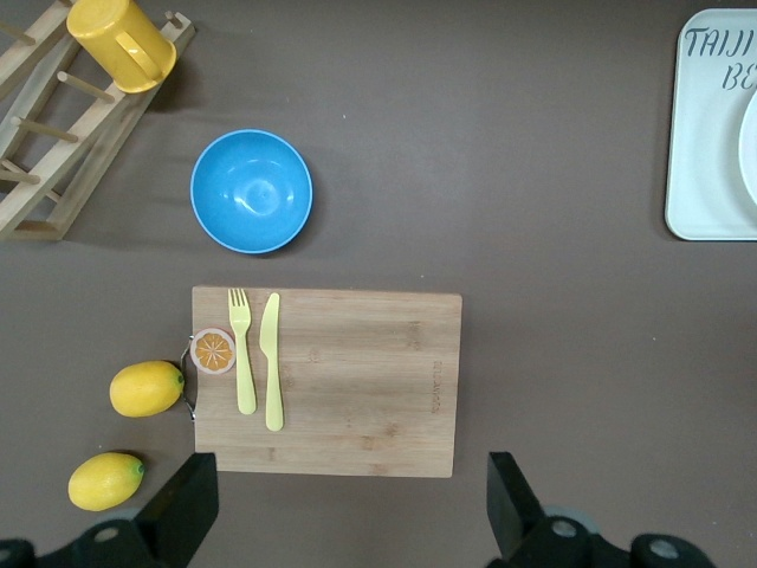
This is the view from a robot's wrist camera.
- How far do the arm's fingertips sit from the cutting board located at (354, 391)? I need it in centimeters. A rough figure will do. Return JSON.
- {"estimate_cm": 41}
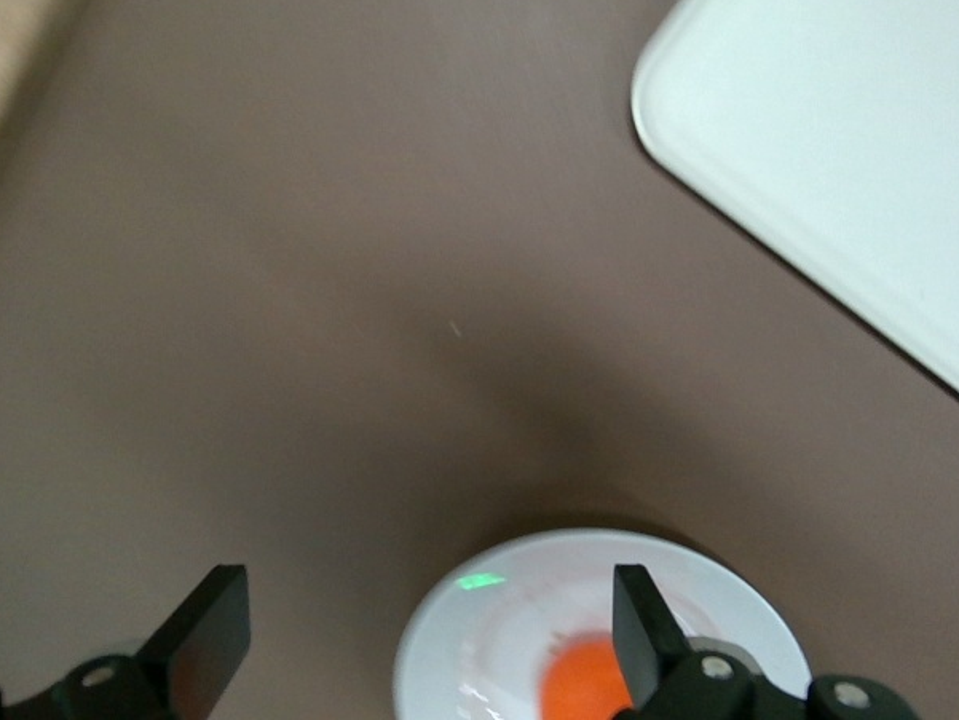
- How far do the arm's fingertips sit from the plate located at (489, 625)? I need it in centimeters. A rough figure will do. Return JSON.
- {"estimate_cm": 22}
